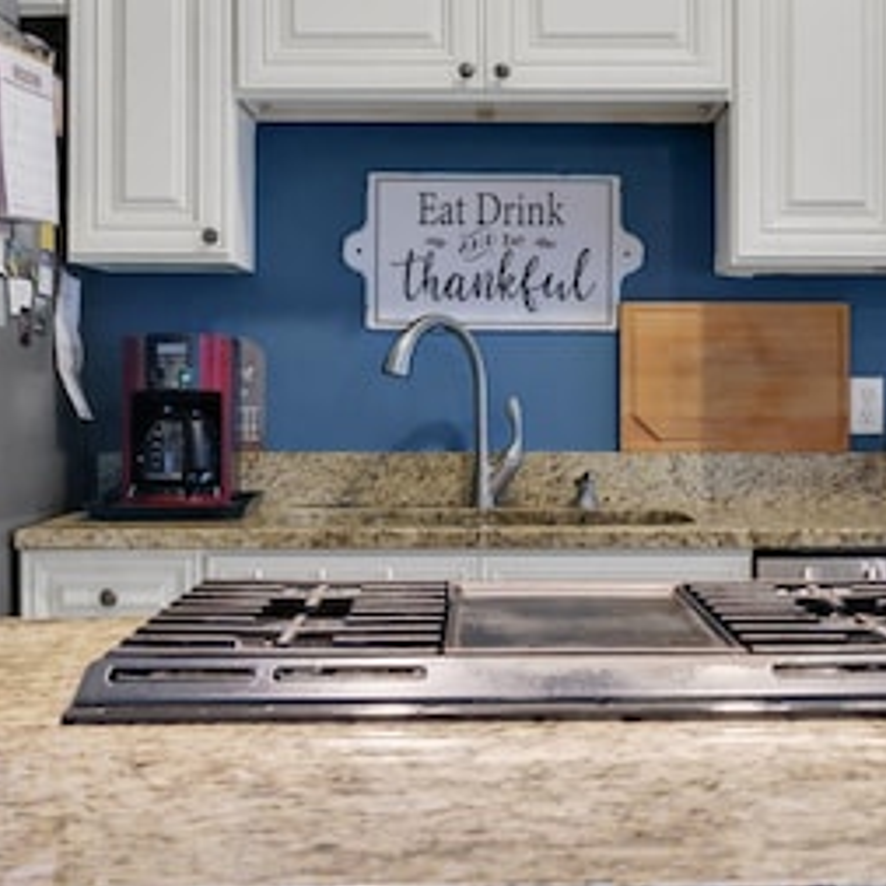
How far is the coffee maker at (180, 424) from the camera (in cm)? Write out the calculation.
Endpoints: (180, 333), (180, 513)
True size: about 33.9 cm
Size in the image = 513 - 333 = 180 px
Focal length: about 1660 px
Distance = focal length * true size / size in the image = 1660 * 33.9 / 180 = 312.6 cm
